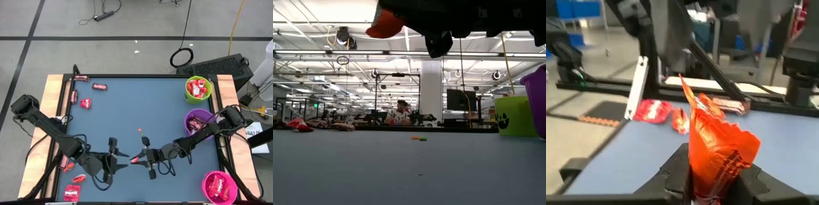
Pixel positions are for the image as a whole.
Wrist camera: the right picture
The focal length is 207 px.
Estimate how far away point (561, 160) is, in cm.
155.2
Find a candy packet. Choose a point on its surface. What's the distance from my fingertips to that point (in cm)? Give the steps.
Where the fingertips would meet: at (705, 151), depth: about 10.9 cm
Candy packet: at (710, 191), depth: about 7.8 cm
Ahead = object depth - fingertip depth = 7.8 - 10.9 = -3.1 cm
Right of the fingertips: about -0.1 cm
Down from the fingertips: about 1.0 cm
Straight-line distance = sqrt(ahead^2 + right^2 + down^2) = sqrt((-3.1)^2 + (-0.1)^2 + 1.0^2) = 3.3 cm
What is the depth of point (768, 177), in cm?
7.0
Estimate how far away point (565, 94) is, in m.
2.662
